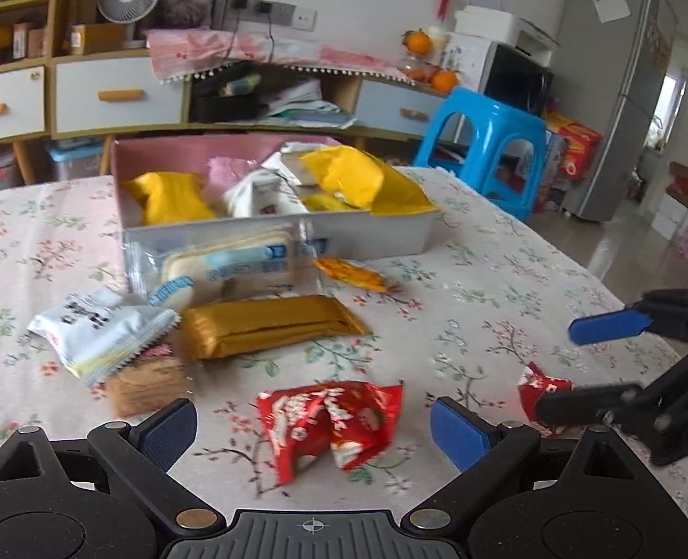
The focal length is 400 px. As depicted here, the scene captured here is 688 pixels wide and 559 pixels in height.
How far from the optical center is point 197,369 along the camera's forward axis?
197 mm

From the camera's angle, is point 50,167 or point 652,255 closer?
point 50,167

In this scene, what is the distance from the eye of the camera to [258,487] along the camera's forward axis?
15.2 cm

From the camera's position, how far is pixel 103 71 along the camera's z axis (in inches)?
31.17

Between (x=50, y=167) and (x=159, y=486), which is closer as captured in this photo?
(x=159, y=486)

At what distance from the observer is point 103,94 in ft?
2.70

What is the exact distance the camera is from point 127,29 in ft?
2.85

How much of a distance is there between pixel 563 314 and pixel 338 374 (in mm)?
245

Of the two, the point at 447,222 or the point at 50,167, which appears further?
the point at 50,167

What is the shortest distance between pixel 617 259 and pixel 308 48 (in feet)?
5.94

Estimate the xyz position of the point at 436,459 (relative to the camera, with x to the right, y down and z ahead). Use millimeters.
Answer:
(48, 89, 181)

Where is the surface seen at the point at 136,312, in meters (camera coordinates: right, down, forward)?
(-0.105, 0.015, 0.183)

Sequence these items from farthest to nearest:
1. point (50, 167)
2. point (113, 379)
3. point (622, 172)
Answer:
point (622, 172) > point (50, 167) > point (113, 379)

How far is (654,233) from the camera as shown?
2749 millimetres

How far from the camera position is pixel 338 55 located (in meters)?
1.14

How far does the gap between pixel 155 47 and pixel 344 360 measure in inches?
40.64

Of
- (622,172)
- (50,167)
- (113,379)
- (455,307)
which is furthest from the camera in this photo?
(622,172)

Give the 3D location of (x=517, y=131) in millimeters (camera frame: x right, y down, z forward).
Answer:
(535, -459, 1084)

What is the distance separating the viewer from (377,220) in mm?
305

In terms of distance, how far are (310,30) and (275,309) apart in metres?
1.39

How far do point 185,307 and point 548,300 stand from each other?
0.32 metres

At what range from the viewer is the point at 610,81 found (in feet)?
4.98

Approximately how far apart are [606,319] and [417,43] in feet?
4.89
